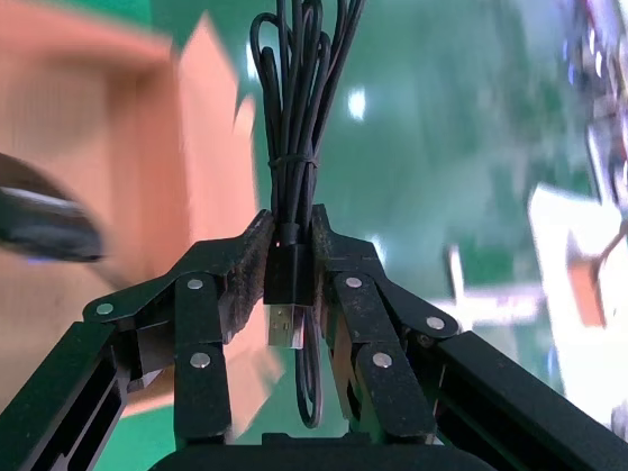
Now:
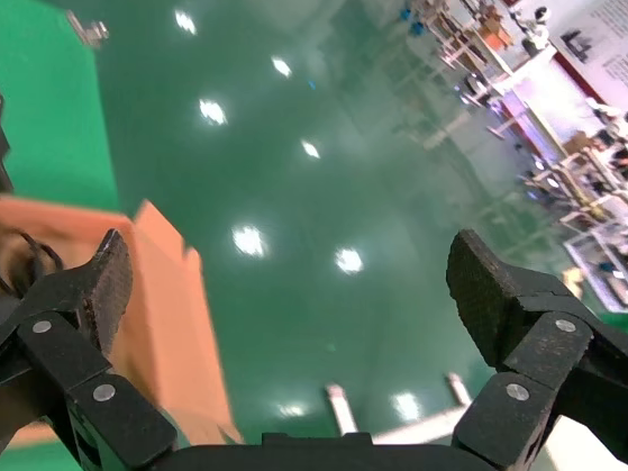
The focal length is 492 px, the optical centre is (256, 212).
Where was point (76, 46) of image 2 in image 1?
out of view
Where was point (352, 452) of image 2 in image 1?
on the gripper
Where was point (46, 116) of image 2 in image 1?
out of view
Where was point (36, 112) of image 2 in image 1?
out of view
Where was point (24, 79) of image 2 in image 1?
out of view
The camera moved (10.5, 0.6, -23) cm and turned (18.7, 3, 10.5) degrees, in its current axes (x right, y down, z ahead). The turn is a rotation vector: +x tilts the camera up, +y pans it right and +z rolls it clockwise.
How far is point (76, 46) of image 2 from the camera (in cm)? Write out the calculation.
Match in image 1: out of view, so can't triangulate
Depth ≈ 82.8 cm
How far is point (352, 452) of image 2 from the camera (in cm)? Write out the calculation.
Match in image 1: it moves with the camera, so can't triangulate
Depth ≈ 7.2 cm
